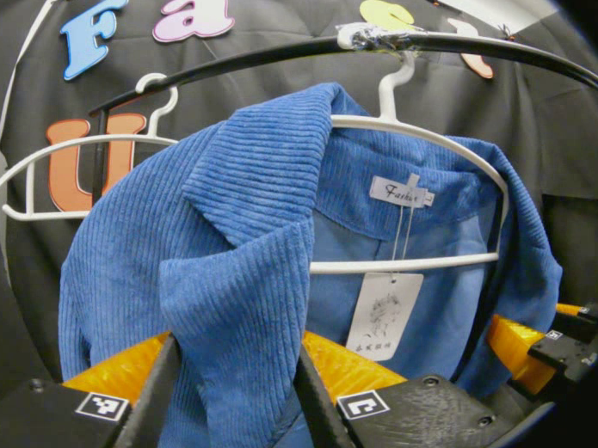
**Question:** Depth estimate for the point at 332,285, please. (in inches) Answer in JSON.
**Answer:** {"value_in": 6.8}

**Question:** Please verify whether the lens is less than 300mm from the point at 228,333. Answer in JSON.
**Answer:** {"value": true}

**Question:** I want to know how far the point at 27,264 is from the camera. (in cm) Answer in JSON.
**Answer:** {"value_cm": 46.9}

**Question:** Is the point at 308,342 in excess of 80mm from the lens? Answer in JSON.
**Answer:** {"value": true}

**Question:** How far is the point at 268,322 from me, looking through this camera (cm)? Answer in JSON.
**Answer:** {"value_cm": 10.3}

